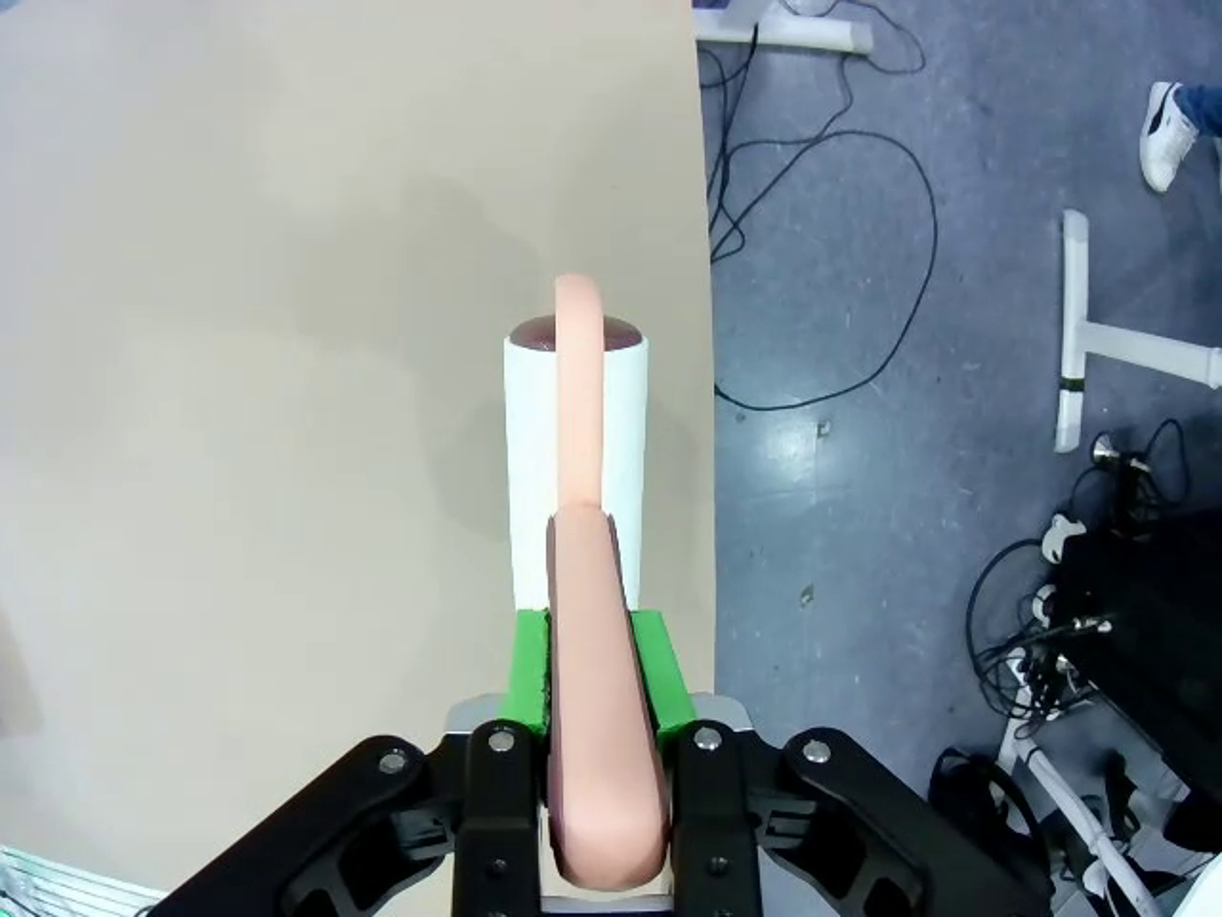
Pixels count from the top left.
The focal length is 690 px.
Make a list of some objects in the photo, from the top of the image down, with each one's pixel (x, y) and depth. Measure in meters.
black cable: [726, 234], 1.043 m
white metal table leg: [1081, 337], 1.060 m
white metal table leg: [1016, 747], 1.336 m

